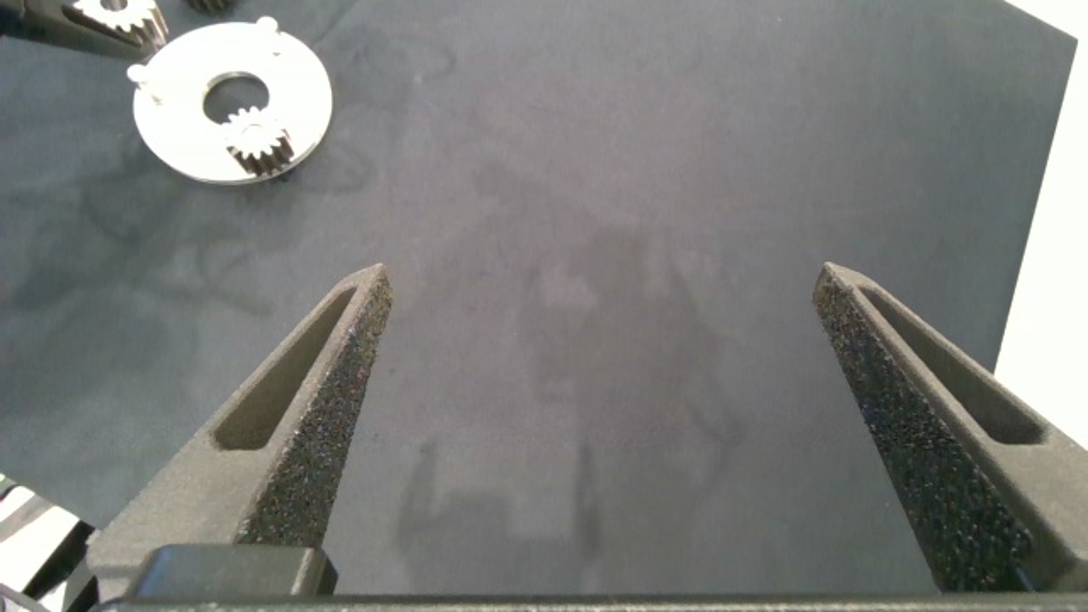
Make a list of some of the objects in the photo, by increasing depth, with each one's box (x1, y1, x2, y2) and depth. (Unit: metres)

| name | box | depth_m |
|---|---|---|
| small metal gear | [226, 107, 294, 175] | 0.385 |
| round metal plate | [129, 17, 333, 184] | 0.404 |

